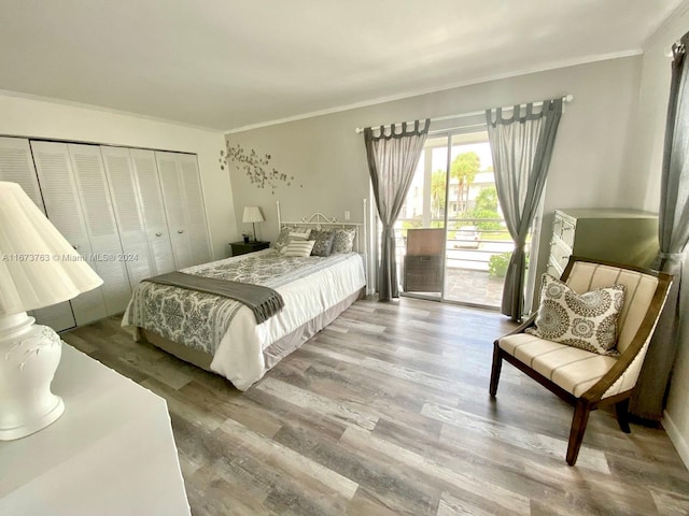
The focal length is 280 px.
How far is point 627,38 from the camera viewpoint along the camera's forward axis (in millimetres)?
2084

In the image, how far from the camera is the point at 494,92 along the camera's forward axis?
275cm

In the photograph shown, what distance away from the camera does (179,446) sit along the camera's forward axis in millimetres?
1609

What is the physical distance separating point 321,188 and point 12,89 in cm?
311

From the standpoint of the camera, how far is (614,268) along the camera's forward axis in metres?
1.73

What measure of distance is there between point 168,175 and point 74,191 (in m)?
1.05

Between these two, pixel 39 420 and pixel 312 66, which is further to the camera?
pixel 312 66

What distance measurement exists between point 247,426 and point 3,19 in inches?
112

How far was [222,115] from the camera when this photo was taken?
3621mm

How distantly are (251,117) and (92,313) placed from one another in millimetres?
3158

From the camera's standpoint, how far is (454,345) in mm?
2518

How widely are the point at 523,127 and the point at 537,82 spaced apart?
16.3 inches

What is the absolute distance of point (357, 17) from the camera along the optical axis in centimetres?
176

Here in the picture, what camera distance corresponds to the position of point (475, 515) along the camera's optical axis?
1.22 metres

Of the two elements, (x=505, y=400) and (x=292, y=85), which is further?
(x=292, y=85)

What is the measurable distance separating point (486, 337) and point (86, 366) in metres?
2.84

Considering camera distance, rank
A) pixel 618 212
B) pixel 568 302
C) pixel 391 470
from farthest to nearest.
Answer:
pixel 618 212 > pixel 568 302 > pixel 391 470

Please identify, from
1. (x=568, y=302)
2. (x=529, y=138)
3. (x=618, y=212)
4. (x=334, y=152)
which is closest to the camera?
(x=568, y=302)

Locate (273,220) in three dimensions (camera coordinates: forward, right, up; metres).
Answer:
(4.41, -1.13, 0.59)

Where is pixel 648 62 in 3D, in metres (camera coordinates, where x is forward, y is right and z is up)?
(2.16, 2.38, 1.53)

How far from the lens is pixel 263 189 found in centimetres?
437

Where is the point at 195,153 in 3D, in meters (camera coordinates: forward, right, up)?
(4.20, -2.27, 1.60)
